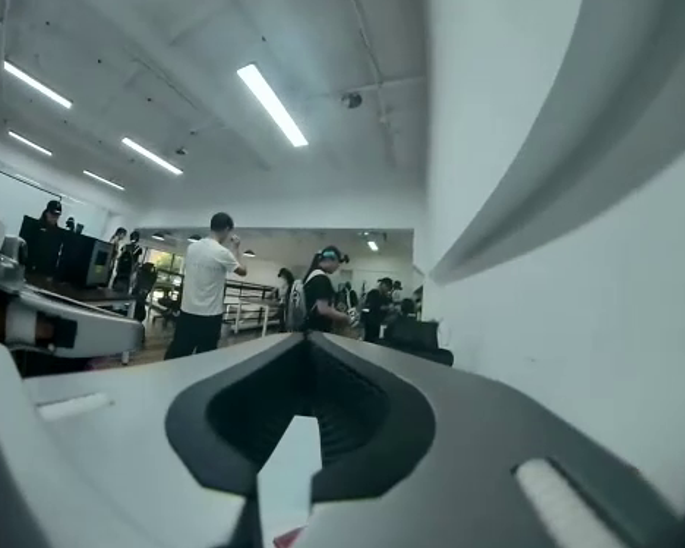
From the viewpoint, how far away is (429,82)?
1.477m

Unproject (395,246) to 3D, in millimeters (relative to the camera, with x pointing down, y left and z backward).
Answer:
(-715, -1475, -6065)

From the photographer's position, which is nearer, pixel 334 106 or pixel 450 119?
pixel 450 119

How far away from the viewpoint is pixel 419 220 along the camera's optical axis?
3104mm

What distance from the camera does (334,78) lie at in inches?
68.56

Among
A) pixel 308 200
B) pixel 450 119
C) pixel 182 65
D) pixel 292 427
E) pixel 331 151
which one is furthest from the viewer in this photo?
pixel 308 200

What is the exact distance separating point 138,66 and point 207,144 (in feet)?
6.360

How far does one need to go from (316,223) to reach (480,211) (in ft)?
9.885

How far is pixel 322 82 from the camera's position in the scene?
71.30 inches

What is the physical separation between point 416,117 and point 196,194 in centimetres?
502.5

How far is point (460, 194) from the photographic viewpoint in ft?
3.339

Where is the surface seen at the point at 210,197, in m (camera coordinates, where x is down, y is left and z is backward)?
(-1.688, 3.033, -4.295)

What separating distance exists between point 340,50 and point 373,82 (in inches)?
19.86

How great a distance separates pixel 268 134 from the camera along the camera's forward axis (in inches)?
113.62

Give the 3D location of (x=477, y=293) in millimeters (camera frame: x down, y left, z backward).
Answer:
(139, -804, -1268)

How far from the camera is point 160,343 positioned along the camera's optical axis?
102.87 inches

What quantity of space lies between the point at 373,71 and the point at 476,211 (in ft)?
5.552

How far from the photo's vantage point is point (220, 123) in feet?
8.962

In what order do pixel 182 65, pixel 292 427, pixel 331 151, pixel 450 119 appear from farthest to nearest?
pixel 331 151
pixel 182 65
pixel 450 119
pixel 292 427

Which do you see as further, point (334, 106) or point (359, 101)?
point (334, 106)

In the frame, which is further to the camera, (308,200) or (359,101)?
(308,200)

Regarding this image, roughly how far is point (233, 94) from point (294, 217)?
218.4 centimetres

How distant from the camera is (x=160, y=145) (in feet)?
10.777
